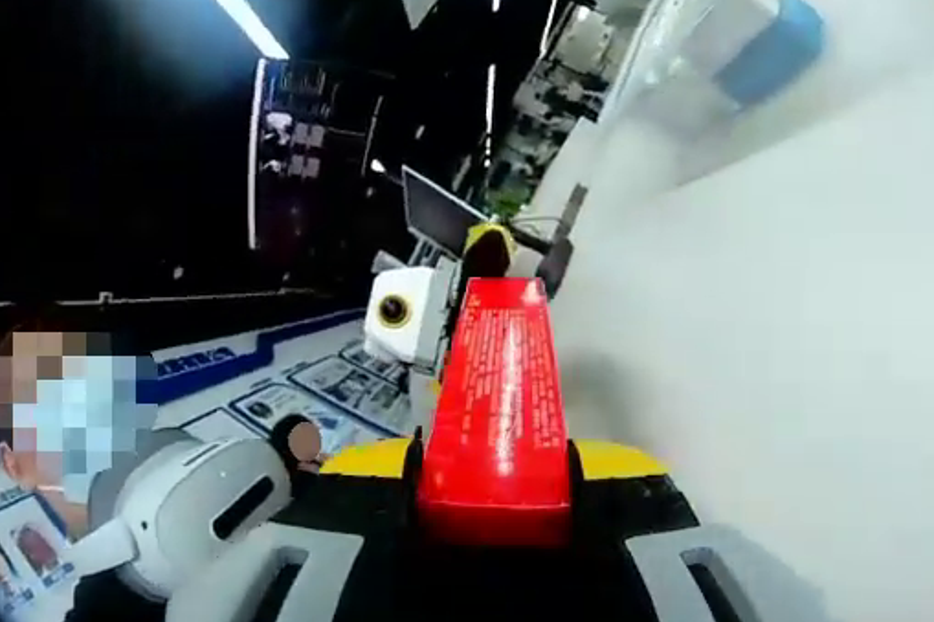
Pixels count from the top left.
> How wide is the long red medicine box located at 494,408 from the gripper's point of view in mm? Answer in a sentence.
It measures about 40 mm.
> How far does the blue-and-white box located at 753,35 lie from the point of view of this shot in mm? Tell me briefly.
140 mm.
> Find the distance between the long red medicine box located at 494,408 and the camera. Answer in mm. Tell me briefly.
About 116 mm from the camera.
